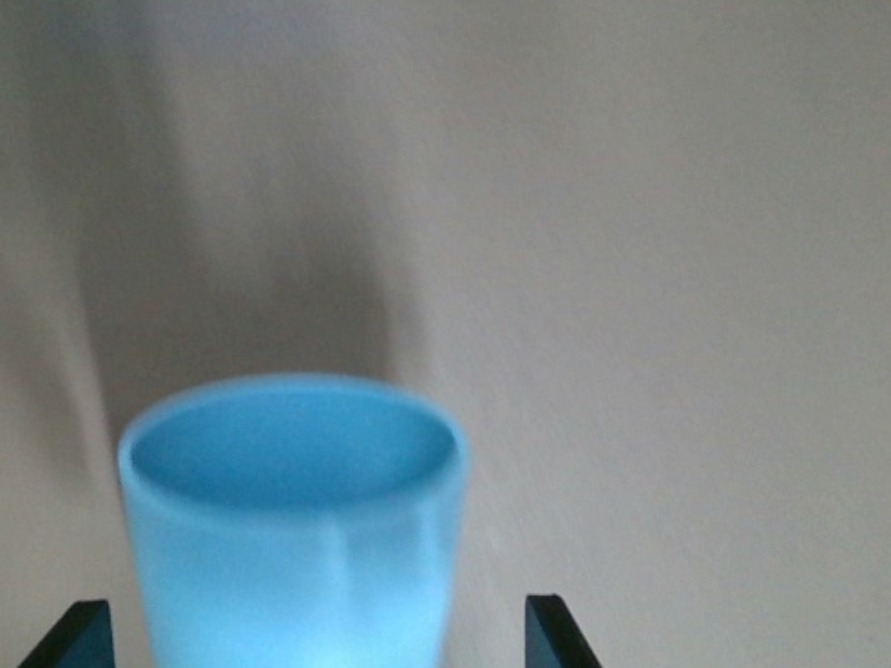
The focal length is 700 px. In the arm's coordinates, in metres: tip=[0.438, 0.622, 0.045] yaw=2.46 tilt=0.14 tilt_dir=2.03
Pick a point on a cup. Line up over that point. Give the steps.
Cup: at (296, 500)
Spot straight below the gripper: (320, 609)
Offset right in the image ≈ -0.004 m
Offset up in the image ≈ 0.016 m
Image right, in the arm's axes = (cos(yaw), sin(yaw)) = (cos(2.46), sin(2.46)) = (-0.777, 0.630)
Image up, in the arm's axes = (-sin(yaw), cos(yaw)) = (-0.630, -0.777)
Move = offset right × image right + offset up × image up = -0.004 × (-0.777, 0.630) + 0.016 × (-0.630, -0.777) = (-0.007, -0.015) m
Goal = tip + move = (0.438, 0.622) + (-0.007, -0.015) = (0.431, 0.607) m
Length of the move = √((-0.007)² + (-0.015)²) = 0.017 m
Lined up to begin with (within 0.02 m)? 0.017 < 0.02, so yes
